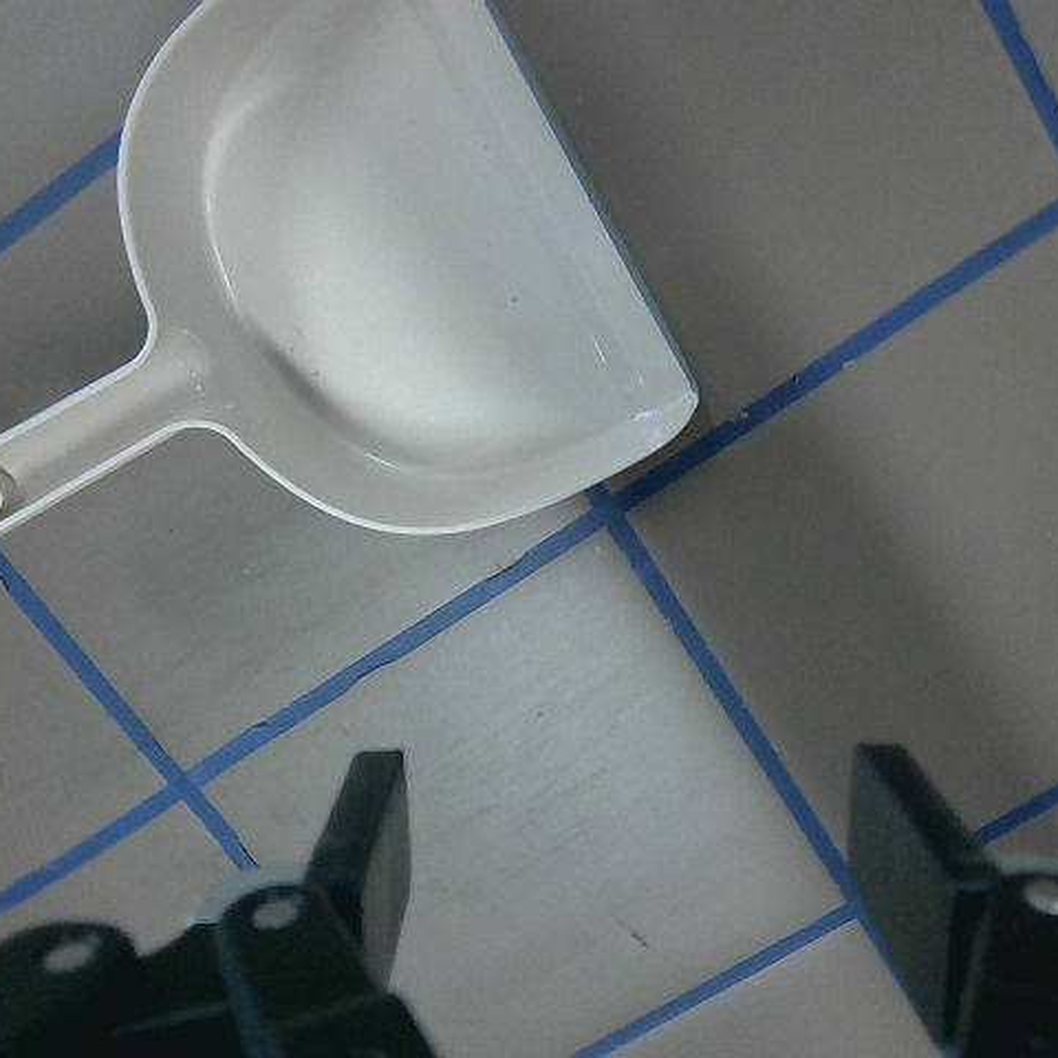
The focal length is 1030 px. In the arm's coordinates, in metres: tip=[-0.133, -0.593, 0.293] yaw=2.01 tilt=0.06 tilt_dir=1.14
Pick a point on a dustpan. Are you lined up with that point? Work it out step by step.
Dustpan: pixel (384, 287)
Spot straight below the gripper: (574, 451)
Error right in the image ≈ -0.076 m
Error up in the image ≈ 0.068 m
Image right, in the arm's axes = (cos(yaw), sin(yaw)) = (cos(2.01), sin(2.01)) = (-0.425, 0.905)
Image up, in the arm's axes = (-sin(yaw), cos(yaw)) = (-0.905, -0.425)
Move = error right × image right + error up × image up = -0.076 × (-0.425, 0.905) + 0.068 × (-0.905, -0.425) = (-0.029, -0.098) m
New position = tip + move = (-0.133, -0.593) + (-0.029, -0.098) = (-0.162, -0.691) m
Distance to move = √((-0.029)² + (-0.098)²) = 0.102 m
Lined up (within 0.02 m)? 0.102 ≥ 0.02, so no
